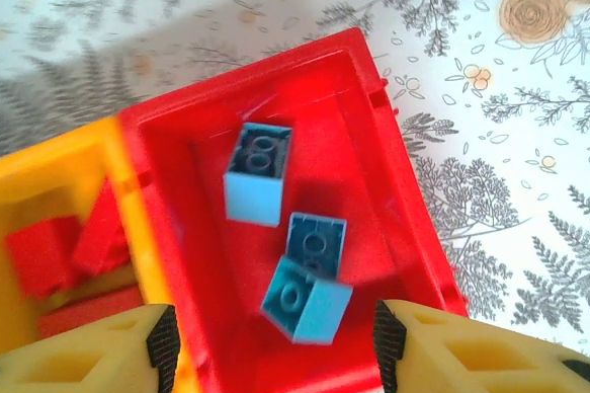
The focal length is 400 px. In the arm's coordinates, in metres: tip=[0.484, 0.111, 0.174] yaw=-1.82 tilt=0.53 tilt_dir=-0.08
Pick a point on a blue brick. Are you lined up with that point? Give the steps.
Blue brick: pixel (305, 304)
Where the gripper would land: (297, 251)
Gap right in the image ≈ 0.004 m
Gap up in the image ≈ -0.025 m
Image right, in the arm's axes = (cos(yaw), sin(yaw)) = (cos(-1.82), sin(-1.82)) = (-0.247, -0.969)
Image up, in the arm's axes = (-sin(yaw), cos(yaw)) = (0.969, -0.247)
Move = gap right × image right + gap up × image up = 0.004 × (-0.247, -0.969) + (-0.025) × (0.969, -0.247) = (-0.025, 0.002) m
Goal = tip + move = (0.484, 0.111) + (-0.025, 0.002) = (0.459, 0.113) m
Distance to move = √((-0.025)² + 0.002²) = 0.025 m
Lined up (within 0.02 m)? 0.025 ≥ 0.02, so no
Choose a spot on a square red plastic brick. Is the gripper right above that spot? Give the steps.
Square red plastic brick: pixel (41, 246)
Where the gripper would land: (297, 251)
Gap right in the image ≈ -0.149 m
Gap up in the image ≈ 0.005 m
Image right, in the arm's axes = (cos(yaw), sin(yaw)) = (cos(-1.82), sin(-1.82)) = (-0.247, -0.969)
Image up, in the arm's axes = (-sin(yaw), cos(yaw)) = (0.969, -0.247)
Move = gap right × image right + gap up × image up = -0.149 × (-0.247, -0.969) + 0.005 × (0.969, -0.247) = (0.042, 0.143) m
Goal = tip + move = (0.484, 0.111) + (0.042, 0.143) = (0.526, 0.254) m
Distance to move = √(0.042² + 0.143²) = 0.149 m
Lined up (within 0.02 m)? 0.149 ≥ 0.02, so no
